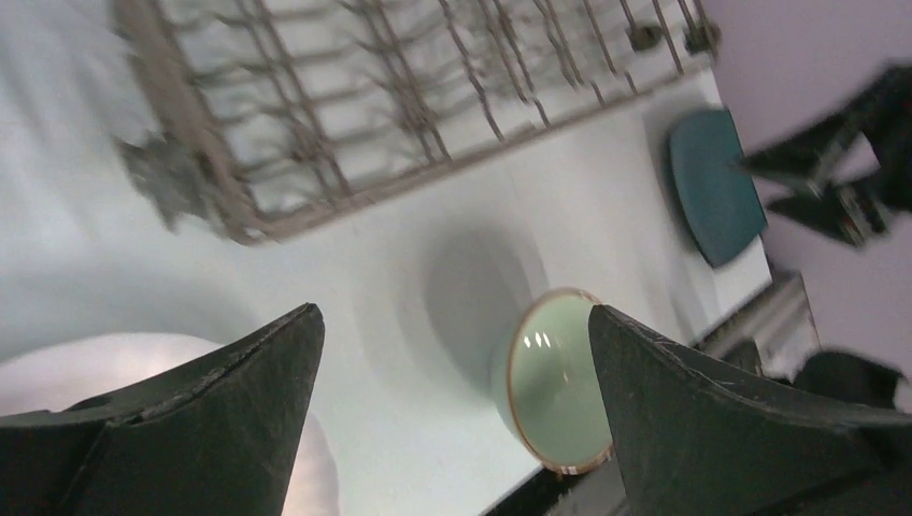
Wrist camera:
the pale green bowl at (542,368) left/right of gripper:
right
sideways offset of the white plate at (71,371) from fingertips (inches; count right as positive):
-6.2
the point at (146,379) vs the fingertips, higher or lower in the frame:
lower
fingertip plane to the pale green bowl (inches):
3.1
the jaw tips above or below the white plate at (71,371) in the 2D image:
above
